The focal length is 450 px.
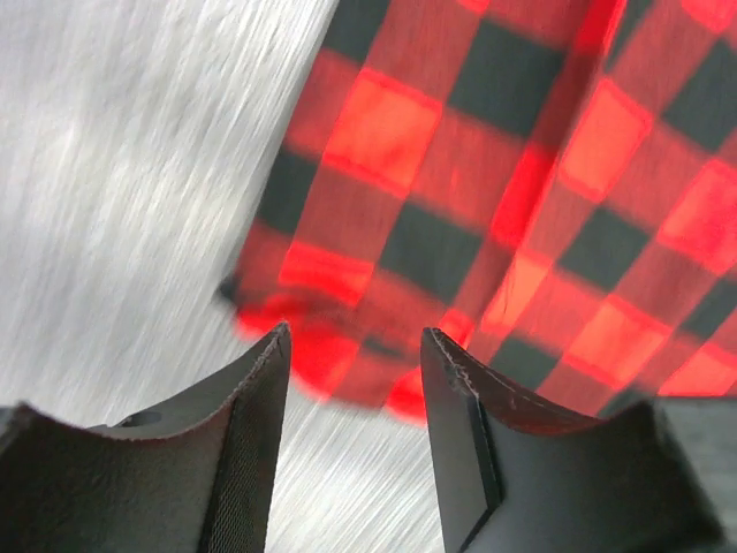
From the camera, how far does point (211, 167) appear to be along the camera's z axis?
0.689 ft

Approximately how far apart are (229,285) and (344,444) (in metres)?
0.124

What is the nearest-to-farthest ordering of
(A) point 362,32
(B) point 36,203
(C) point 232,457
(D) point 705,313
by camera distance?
(C) point 232,457, (A) point 362,32, (B) point 36,203, (D) point 705,313

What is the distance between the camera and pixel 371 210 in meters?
0.215

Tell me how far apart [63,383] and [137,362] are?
4.7 centimetres

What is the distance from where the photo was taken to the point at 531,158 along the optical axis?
0.684 ft

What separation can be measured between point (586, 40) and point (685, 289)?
5.66 inches

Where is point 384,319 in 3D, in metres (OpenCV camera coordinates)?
(0.008, 0.021, 0.237)

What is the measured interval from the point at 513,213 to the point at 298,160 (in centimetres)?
10.5

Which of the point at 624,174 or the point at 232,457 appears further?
the point at 624,174

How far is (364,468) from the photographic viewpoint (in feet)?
0.953

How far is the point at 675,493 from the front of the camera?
0.036 m

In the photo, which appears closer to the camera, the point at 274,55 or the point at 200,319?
the point at 274,55

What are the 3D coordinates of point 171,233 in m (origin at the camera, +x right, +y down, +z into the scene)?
(-0.098, -0.023, 0.222)

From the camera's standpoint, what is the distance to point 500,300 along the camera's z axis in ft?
0.785

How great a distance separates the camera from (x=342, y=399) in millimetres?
248

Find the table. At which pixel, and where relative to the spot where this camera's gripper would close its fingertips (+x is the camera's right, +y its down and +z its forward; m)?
(115, 173), offset (-0.115, -0.068, 0.060)

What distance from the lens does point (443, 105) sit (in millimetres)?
197
